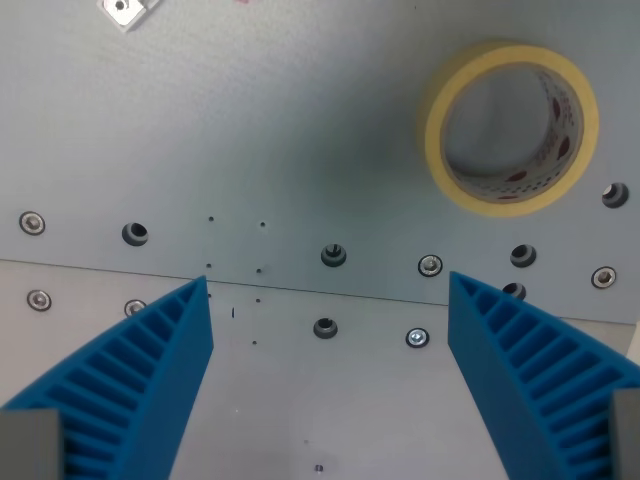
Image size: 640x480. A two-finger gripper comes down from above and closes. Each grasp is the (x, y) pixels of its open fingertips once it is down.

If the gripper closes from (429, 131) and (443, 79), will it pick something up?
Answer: No

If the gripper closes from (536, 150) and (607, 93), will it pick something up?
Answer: No

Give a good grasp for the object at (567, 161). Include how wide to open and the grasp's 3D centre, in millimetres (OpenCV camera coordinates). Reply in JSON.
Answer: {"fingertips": [[525, 89], [568, 41]], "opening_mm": 36, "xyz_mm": [136, -110, 373]}

